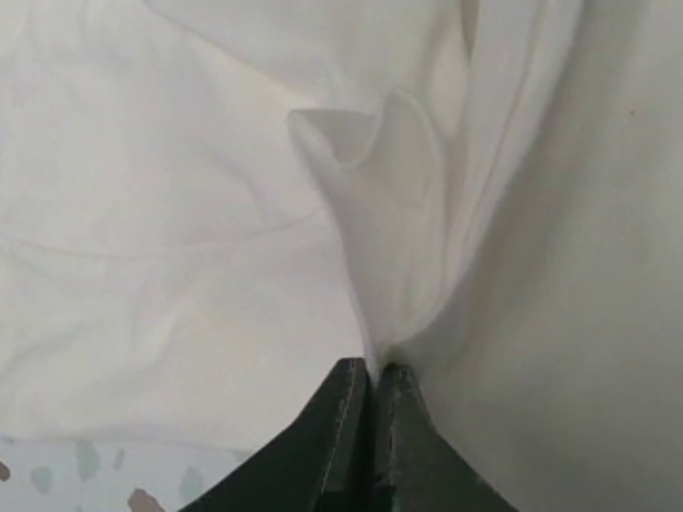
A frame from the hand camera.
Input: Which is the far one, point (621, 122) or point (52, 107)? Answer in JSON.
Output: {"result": "point (52, 107)"}
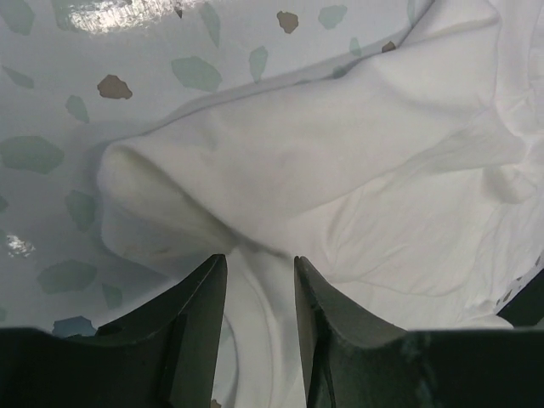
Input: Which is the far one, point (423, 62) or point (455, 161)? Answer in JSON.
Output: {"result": "point (455, 161)"}
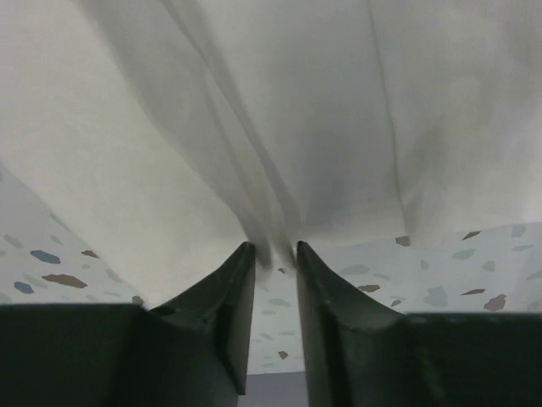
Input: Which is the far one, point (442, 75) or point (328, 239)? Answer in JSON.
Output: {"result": "point (328, 239)"}
